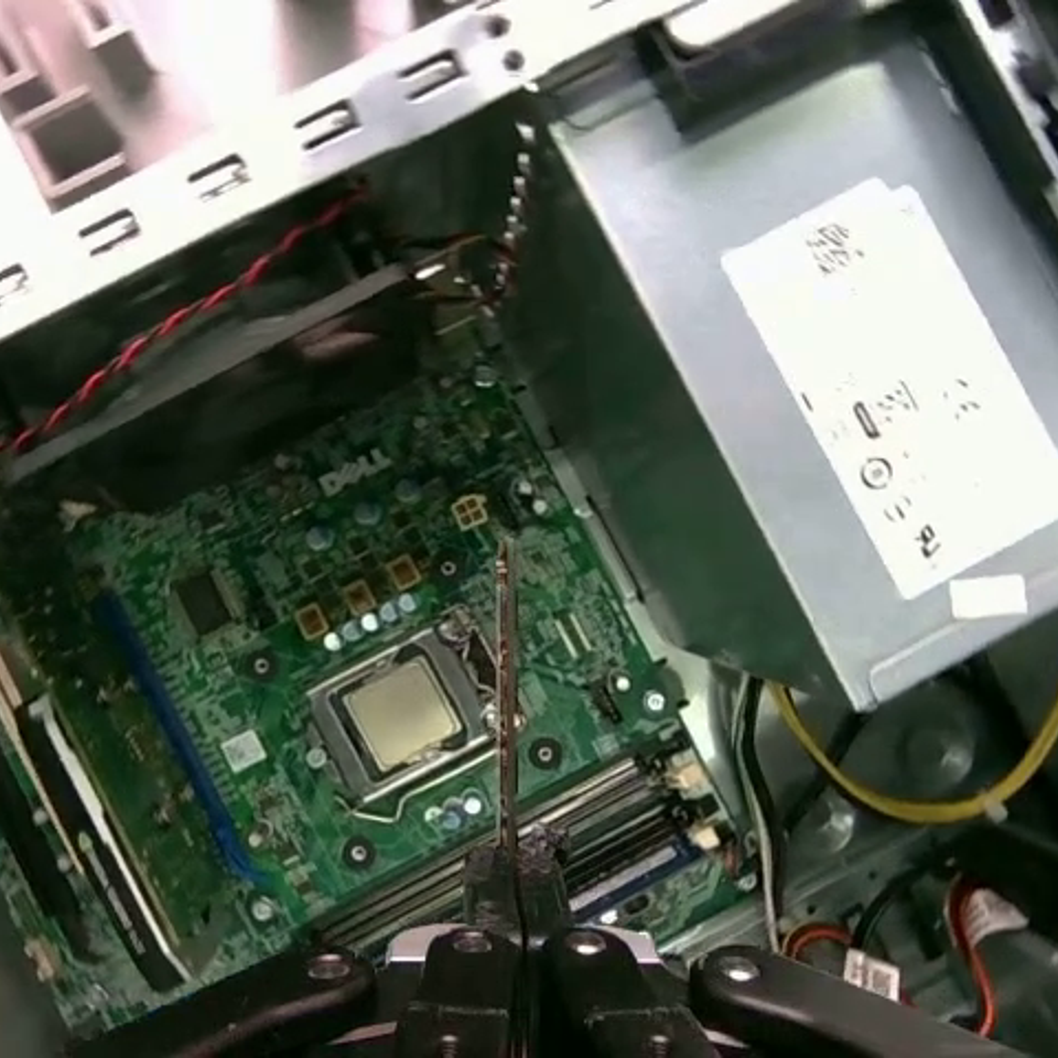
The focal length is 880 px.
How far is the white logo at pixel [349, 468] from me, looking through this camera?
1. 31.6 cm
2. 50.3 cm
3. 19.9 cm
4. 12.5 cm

1

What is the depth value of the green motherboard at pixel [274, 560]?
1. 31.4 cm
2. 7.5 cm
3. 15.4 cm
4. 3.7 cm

1

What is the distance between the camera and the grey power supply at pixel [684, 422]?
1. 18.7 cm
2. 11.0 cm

1

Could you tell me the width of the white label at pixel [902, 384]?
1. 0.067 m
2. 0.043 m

2

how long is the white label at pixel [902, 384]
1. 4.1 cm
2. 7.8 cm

2

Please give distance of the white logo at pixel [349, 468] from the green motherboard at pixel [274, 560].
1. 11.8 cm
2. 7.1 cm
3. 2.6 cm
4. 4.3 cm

4

